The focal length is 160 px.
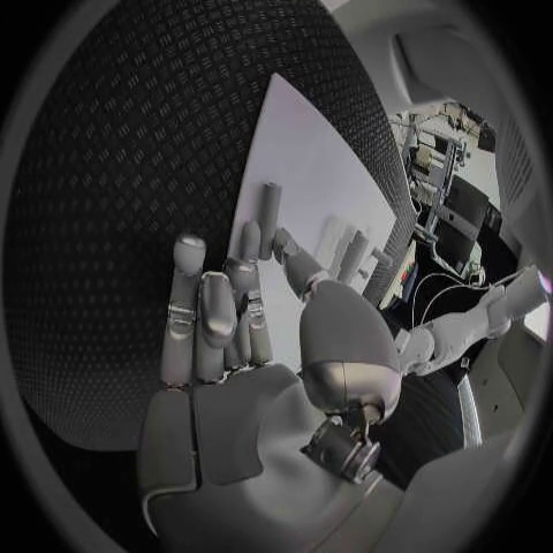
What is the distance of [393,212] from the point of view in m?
0.282

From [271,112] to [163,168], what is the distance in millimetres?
80

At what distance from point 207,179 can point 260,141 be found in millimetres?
43

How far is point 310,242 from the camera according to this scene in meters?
0.170

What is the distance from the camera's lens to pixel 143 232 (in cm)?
8.2

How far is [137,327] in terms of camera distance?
105 millimetres

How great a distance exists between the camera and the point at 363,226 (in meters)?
0.219

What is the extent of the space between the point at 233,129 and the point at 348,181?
0.455 ft

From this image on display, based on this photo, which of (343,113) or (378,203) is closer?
(343,113)

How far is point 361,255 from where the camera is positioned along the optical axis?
188 millimetres

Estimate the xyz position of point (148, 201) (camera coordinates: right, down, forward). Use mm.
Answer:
(-81, -39, 76)

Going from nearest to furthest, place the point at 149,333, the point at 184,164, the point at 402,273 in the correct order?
the point at 184,164, the point at 149,333, the point at 402,273

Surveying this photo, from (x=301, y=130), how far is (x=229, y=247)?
0.098m

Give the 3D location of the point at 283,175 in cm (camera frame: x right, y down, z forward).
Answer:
(1.0, -6.5, 11.6)

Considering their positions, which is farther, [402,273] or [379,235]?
[402,273]

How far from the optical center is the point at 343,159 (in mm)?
140

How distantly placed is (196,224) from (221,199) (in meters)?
0.023

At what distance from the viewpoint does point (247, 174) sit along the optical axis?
101 mm

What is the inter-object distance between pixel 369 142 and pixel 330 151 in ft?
0.273

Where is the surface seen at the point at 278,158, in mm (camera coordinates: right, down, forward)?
(5, -73, 107)

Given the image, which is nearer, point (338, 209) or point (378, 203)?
point (338, 209)

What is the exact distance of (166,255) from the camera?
9.8 cm

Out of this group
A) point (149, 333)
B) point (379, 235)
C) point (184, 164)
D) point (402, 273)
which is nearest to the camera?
point (184, 164)
